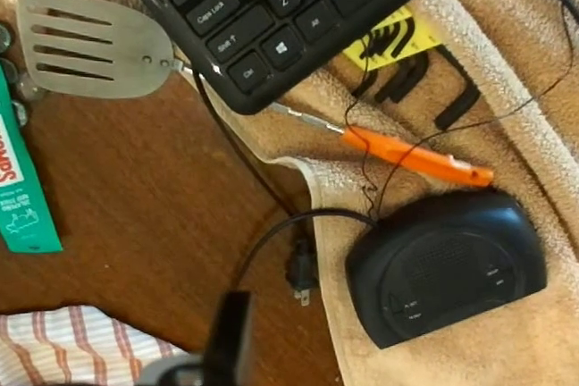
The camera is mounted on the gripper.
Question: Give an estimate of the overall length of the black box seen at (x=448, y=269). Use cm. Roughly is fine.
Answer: 13 centimetres

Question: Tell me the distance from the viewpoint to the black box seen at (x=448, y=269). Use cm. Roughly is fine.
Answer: 45 centimetres

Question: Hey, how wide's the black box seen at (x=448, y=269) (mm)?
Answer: 93 millimetres

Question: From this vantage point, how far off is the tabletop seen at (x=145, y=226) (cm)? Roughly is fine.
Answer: 47 centimetres

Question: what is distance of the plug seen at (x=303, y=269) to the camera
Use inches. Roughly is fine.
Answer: 19 inches

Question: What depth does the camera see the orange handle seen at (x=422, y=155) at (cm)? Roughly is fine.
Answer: 43 centimetres

